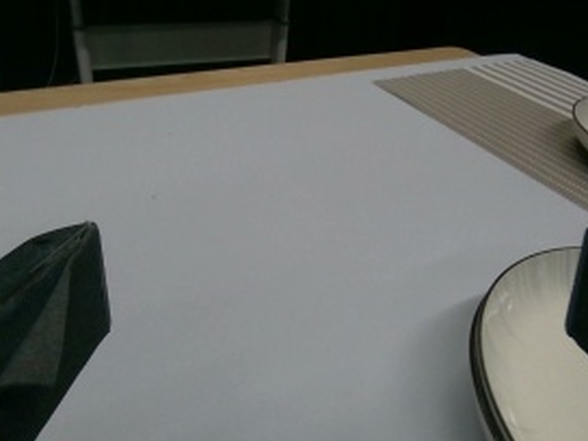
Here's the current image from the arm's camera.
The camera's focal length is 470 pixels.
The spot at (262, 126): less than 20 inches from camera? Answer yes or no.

yes

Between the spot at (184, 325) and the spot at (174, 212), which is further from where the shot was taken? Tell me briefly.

I'd go with the spot at (174, 212).

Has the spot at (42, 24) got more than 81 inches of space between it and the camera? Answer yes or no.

no

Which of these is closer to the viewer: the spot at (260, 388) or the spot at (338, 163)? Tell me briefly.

The spot at (260, 388), it seems.

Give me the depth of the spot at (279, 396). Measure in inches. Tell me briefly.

Looks like 8.0 inches.

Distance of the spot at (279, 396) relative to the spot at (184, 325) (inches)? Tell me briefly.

Around 2.3 inches, point to point.

